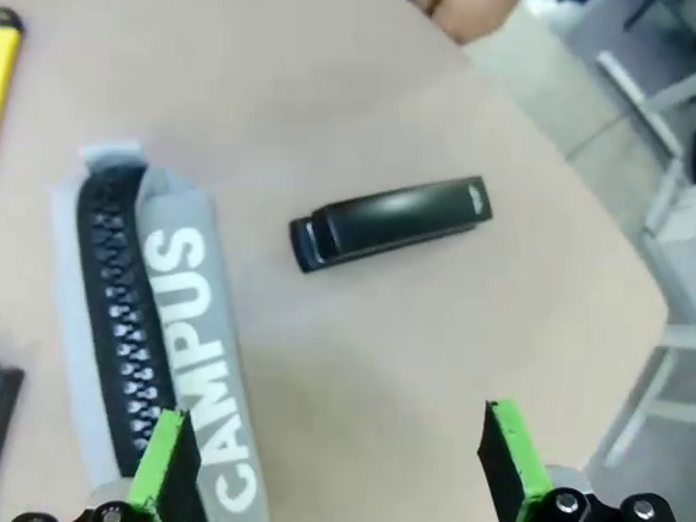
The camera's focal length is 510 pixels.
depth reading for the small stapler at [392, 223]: 0.27 metres.
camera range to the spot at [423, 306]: 0.32 metres.
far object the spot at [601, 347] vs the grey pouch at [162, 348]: The spot at [601, 347].
